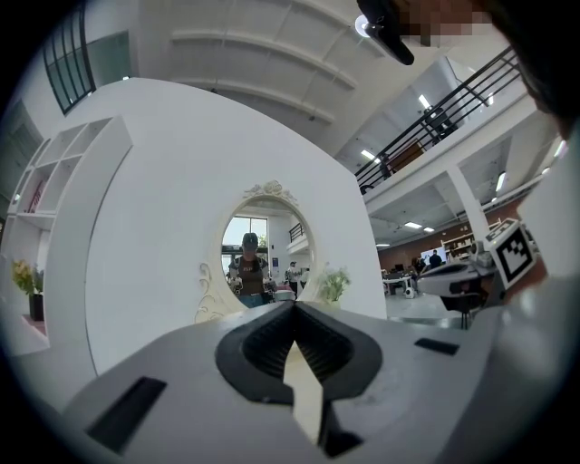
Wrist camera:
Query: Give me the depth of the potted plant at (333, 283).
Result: 23.0 in.
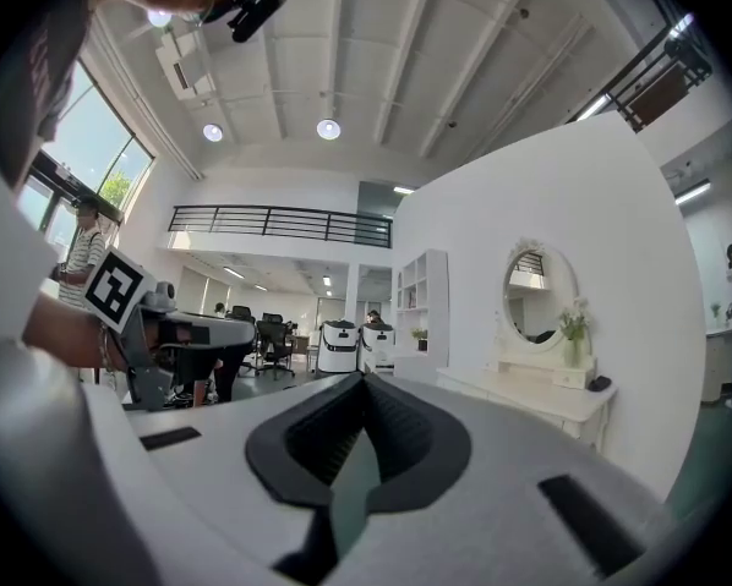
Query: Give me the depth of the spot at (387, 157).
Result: 181.0 in.
